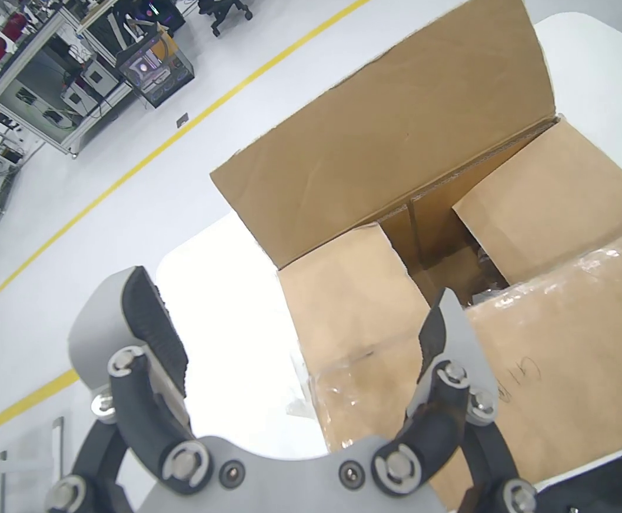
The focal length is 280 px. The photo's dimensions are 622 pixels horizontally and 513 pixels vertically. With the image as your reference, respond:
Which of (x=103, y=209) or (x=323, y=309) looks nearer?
(x=323, y=309)

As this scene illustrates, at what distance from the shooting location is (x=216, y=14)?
2.42 m

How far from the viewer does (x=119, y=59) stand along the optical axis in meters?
2.10

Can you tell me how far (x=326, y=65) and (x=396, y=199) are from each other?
1.78m

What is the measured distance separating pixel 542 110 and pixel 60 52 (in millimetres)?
3829

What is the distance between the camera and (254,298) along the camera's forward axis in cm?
50.2

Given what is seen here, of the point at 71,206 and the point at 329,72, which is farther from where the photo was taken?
the point at 71,206

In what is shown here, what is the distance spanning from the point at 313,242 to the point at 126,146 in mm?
2728

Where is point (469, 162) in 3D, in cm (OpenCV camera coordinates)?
(15.2, -9.0, 27.9)

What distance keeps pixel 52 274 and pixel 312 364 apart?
2691mm

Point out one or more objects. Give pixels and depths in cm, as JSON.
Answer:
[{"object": "box", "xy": [518, 339], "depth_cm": 19.8}]

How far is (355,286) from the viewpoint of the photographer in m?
0.27

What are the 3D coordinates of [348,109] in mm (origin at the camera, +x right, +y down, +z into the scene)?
(31, -123, 243)

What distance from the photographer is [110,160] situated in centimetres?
233.8

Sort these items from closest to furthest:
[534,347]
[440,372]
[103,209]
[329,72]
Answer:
[440,372], [534,347], [329,72], [103,209]

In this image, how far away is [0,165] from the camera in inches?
130.10

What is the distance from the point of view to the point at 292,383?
0.41 m

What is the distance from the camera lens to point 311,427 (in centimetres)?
37.8
